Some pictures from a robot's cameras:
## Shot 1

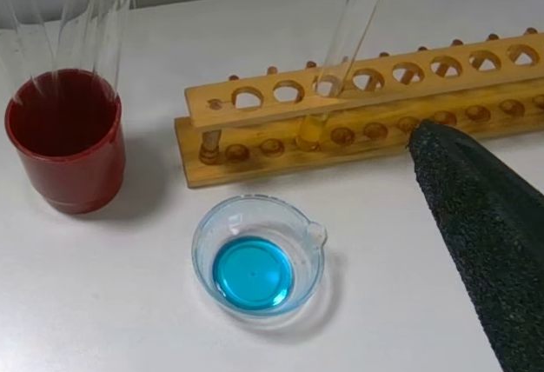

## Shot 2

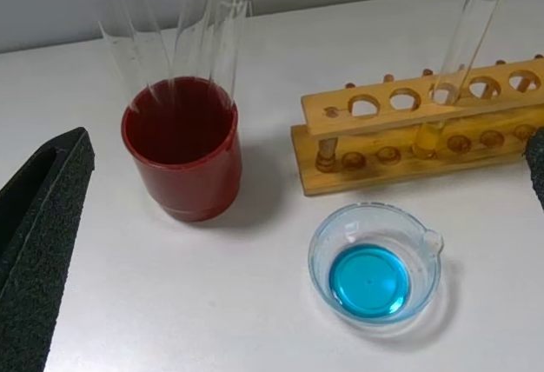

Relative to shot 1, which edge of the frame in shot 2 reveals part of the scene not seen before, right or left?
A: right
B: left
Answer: B: left
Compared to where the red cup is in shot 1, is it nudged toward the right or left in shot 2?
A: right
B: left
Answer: A: right
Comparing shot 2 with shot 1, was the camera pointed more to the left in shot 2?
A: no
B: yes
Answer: B: yes
